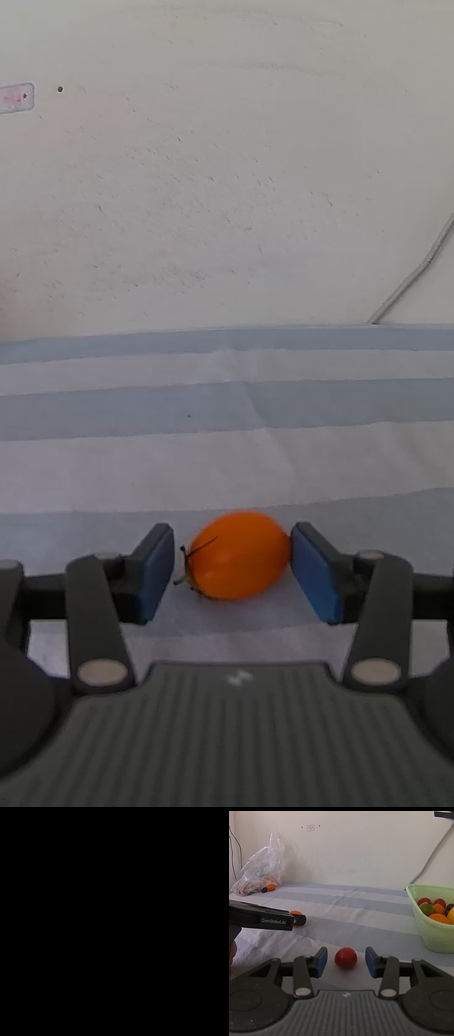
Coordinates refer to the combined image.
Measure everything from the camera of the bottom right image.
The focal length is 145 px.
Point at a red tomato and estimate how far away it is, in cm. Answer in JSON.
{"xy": [346, 958], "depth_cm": 15.4}
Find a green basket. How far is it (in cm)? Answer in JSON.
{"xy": [452, 941], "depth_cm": 14.1}
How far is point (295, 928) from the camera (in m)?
0.246
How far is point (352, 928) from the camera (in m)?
0.235
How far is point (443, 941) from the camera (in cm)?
14.7
